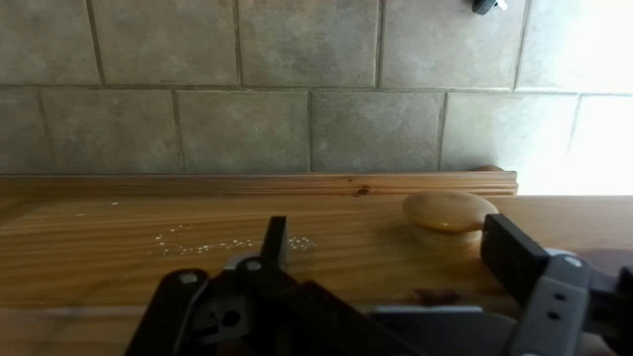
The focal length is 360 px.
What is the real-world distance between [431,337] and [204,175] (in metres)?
0.820

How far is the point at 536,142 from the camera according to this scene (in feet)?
2.747

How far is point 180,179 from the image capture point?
2.739ft

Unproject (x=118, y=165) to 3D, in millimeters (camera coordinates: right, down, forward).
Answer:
(-488, -37, 889)

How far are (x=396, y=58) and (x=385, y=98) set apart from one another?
8.5 centimetres

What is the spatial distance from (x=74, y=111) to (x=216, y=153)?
0.343m

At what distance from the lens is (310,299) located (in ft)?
0.299

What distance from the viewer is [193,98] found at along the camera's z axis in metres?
0.825

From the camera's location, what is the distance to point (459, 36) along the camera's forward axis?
75.3cm

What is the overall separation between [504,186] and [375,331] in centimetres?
81.0

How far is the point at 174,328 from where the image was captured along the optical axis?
0.087 metres

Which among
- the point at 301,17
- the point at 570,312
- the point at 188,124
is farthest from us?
the point at 188,124

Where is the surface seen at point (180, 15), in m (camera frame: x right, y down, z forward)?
(-0.295, -0.355, 0.778)

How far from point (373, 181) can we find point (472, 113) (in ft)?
0.892

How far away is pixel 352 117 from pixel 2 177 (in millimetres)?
833

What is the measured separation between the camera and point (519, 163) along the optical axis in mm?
856

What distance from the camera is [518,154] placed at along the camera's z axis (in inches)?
33.42

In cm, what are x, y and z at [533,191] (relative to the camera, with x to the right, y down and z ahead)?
(52.1, 2.6, 88.1)

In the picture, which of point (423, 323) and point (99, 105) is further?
point (99, 105)

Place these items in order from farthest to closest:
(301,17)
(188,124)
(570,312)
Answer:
(188,124)
(301,17)
(570,312)

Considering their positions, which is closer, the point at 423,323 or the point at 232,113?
the point at 423,323

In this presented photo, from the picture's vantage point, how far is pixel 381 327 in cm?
7.8

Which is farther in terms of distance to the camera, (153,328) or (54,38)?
(54,38)
